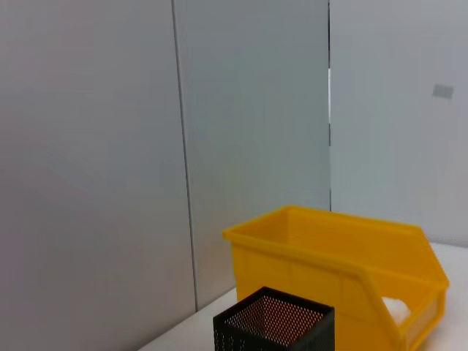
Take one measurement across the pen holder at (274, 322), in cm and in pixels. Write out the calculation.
True size: about 9.6 cm
Edge pixels: (213, 319), (333, 319)
Size in the image = 333 - 213 = 120 px
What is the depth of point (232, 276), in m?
0.659
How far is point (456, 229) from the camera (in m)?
0.789
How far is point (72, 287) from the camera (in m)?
0.448
